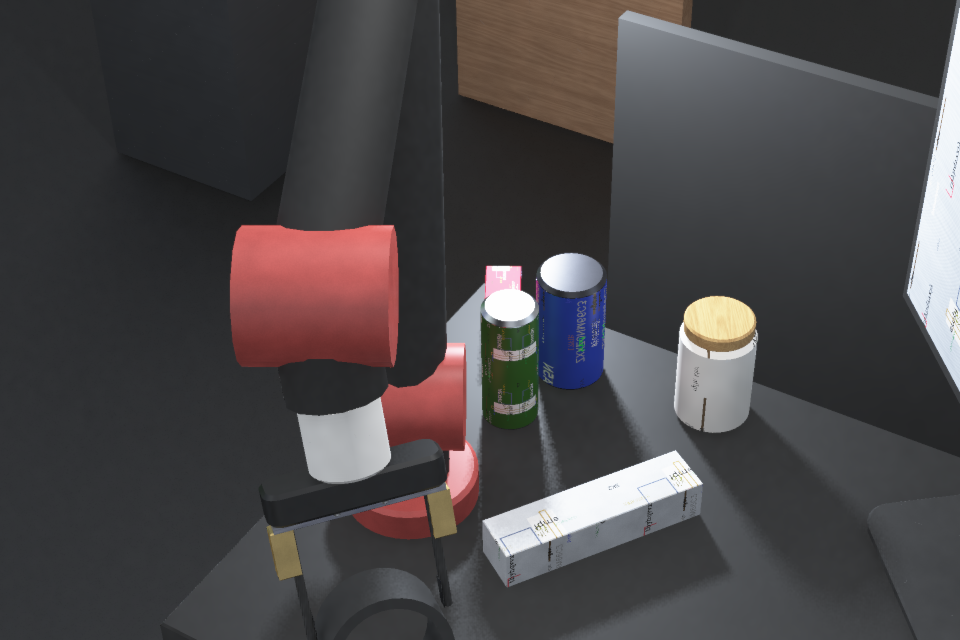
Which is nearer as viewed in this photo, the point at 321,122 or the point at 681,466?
the point at 321,122

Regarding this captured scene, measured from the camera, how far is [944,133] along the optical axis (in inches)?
57.94

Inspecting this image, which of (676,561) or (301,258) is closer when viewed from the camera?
(301,258)

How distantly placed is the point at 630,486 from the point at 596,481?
0.099 feet

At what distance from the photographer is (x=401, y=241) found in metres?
1.394

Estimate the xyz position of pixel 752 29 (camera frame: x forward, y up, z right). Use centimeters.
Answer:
(355.5, 59.2, 55.5)

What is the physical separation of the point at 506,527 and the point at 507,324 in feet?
0.606

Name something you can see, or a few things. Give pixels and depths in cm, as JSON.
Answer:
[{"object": "jar", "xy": [715, 364], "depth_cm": 157.2}, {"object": "box", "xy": [591, 518], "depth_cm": 149.8}]

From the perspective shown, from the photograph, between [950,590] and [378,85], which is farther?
[950,590]

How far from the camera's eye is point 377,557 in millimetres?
1521

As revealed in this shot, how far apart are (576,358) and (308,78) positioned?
1.781 ft

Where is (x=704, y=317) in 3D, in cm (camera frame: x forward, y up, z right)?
(158.3, 0.2, 20.4)

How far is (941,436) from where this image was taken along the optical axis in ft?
6.617

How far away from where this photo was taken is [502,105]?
3334mm

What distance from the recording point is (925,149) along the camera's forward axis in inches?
71.15

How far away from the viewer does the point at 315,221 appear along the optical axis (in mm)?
1132

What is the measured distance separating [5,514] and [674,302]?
1.065 metres

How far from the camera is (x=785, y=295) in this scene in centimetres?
202.0
